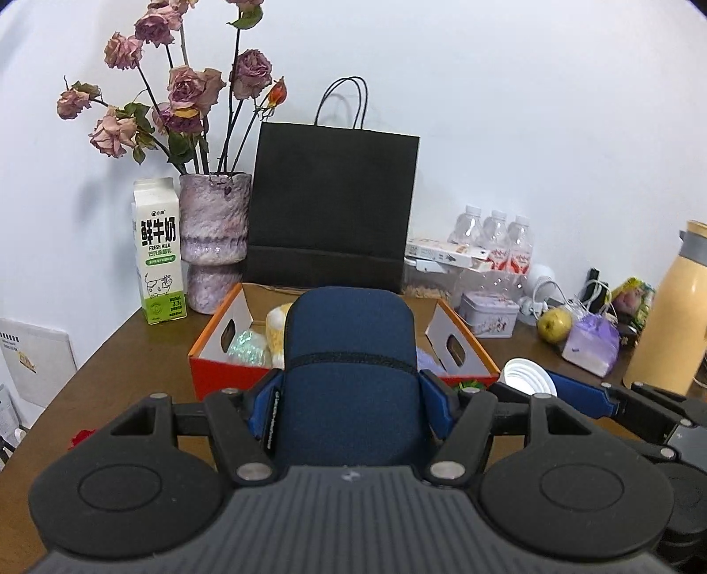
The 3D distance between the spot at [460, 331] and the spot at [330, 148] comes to 32.8 cm.
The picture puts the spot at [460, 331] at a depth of 43.3 cm.
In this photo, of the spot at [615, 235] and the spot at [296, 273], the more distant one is the spot at [615, 235].
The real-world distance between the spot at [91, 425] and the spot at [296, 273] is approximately 37.5 cm.
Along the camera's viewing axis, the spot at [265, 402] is 11.3 cm out.
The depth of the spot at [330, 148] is 46.5 cm.
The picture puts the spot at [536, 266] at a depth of 63.6 cm.
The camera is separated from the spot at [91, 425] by 24.8 cm.
